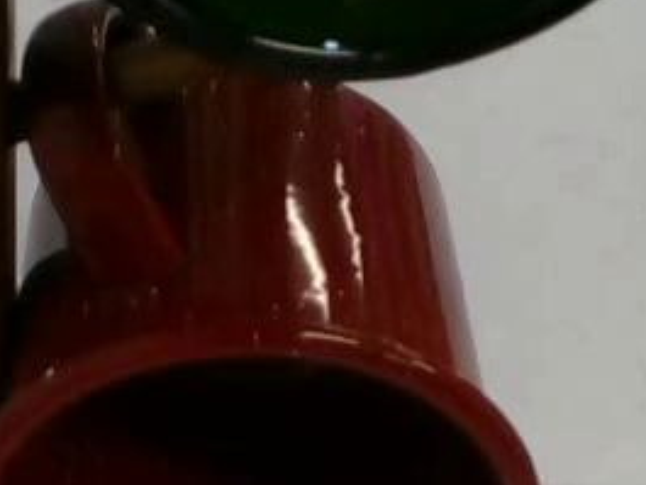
If I'm looking through this camera, how far away is the spot at pixel (349, 74)?
18.1 cm
Ranking the spot at pixel (530, 403) and the spot at pixel (288, 201) by distance from the camera, which comes out farther?
the spot at pixel (530, 403)
dist the spot at pixel (349, 74) to the spot at pixel (617, 37)?
36.5 cm
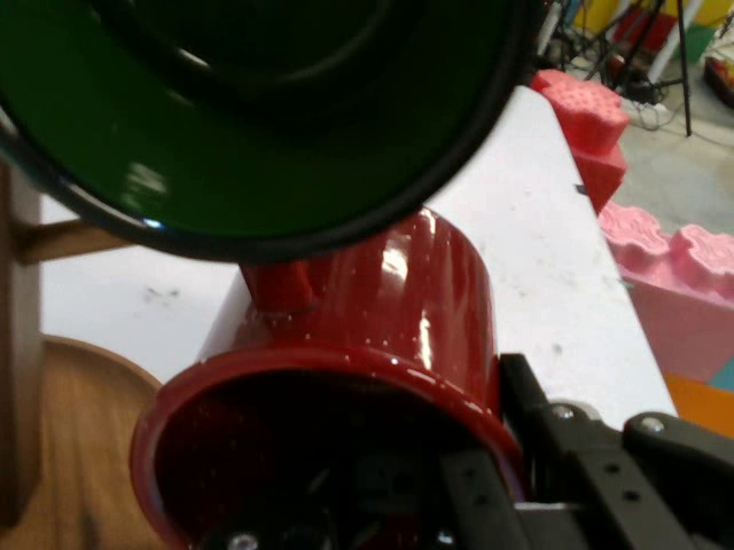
If I'm looking through this camera, how far away is the spot at pixel (139, 513)?
26.2 cm
Ranking the spot at pixel (465, 186) and the spot at pixel (110, 510) by distance from the camera, which comes out farther?
the spot at pixel (465, 186)
dist the spot at pixel (102, 300) to the spot at pixel (354, 273)?
24.7 cm
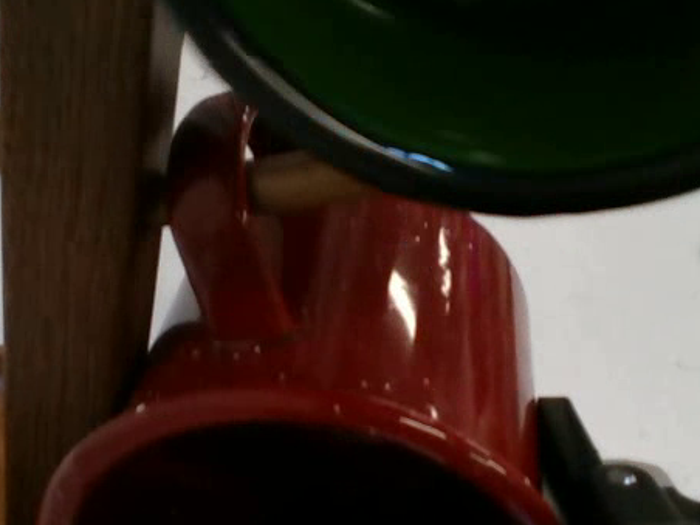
If I'm looking through this camera, how far away is the spot at pixel (335, 273)?
15.3 cm
Ranking the spot at pixel (665, 264) and the spot at pixel (641, 375) by distance from the camera, which comes out farther?
the spot at pixel (665, 264)
dist the spot at pixel (315, 296) to the spot at pixel (335, 273)?
0.7 cm
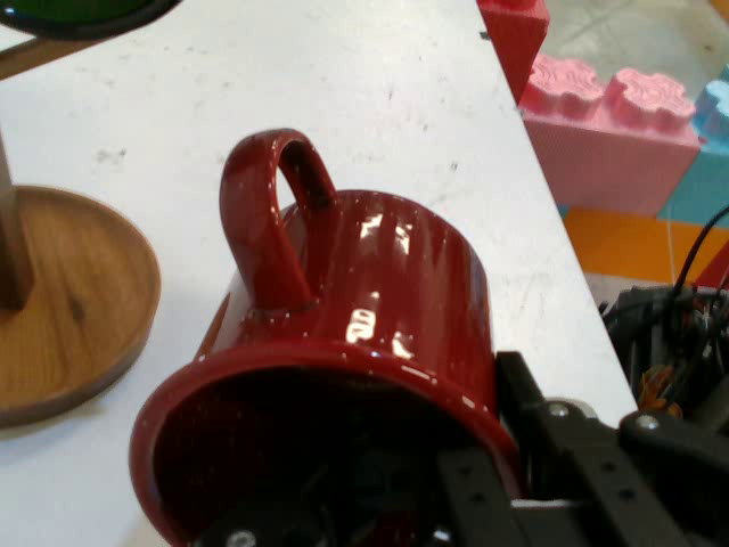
If I'm looking through this camera, how far away is the spot at pixel (195, 432)?
16.8 cm
Ranking the spot at pixel (26, 521) and the spot at pixel (88, 31) by distance from the camera, which comes out farther?
the spot at pixel (26, 521)
dist the spot at pixel (295, 34) to the spot at pixel (330, 116)?
12.0 cm
